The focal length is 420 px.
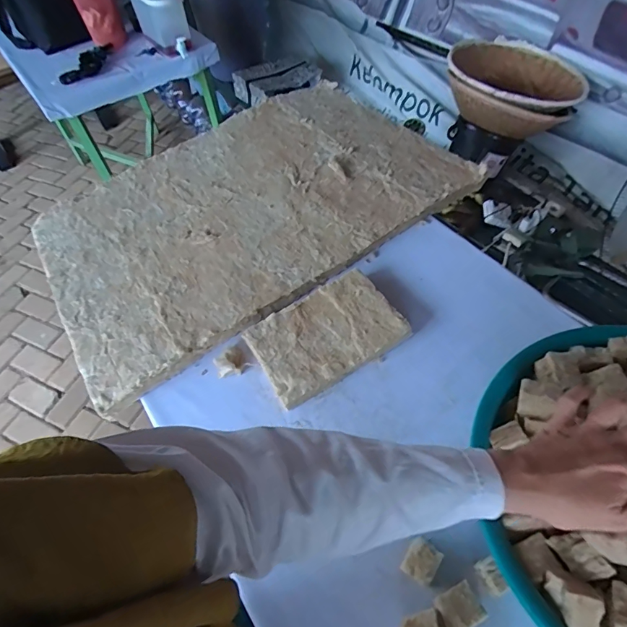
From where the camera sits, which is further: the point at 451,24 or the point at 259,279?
the point at 451,24

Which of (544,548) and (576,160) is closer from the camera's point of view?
(544,548)

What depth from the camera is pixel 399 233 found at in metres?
0.78

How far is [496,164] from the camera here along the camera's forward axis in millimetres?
1404

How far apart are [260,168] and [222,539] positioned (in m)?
0.76

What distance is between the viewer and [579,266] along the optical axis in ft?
3.94

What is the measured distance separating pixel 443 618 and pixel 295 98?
108.3 cm

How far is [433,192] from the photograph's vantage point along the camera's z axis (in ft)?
2.61

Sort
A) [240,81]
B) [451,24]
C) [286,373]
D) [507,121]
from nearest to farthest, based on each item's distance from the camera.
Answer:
[286,373]
[507,121]
[451,24]
[240,81]

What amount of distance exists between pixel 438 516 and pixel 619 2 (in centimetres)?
160.2

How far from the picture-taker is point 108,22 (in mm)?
1673

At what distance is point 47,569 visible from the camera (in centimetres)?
18.7

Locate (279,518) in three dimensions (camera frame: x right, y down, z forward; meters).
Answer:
(-0.024, 0.144, 0.295)

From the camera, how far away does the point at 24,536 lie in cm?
18.5

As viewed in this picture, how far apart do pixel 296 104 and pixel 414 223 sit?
49.3 centimetres

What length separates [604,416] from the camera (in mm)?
344

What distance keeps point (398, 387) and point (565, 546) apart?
0.904 feet

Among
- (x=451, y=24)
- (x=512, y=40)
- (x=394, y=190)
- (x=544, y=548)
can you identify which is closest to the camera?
(x=544, y=548)

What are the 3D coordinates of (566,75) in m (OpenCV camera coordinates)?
(0.819, -0.770, 1.353)

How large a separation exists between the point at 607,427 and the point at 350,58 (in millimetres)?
2235

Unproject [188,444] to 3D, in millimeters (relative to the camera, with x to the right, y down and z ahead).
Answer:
(-90, 94, 300)

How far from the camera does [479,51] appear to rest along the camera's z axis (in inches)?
56.39

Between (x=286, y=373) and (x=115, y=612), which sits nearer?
(x=115, y=612)
